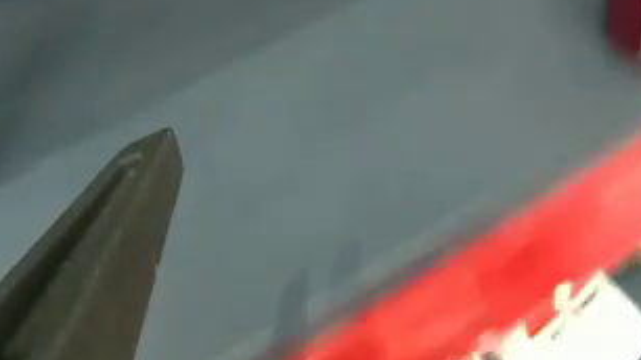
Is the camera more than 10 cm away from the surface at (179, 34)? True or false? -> true
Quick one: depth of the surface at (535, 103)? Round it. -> 26 cm
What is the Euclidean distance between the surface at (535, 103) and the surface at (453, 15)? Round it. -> 7 cm
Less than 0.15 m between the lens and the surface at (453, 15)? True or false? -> false
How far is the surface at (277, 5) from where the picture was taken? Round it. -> 34 cm
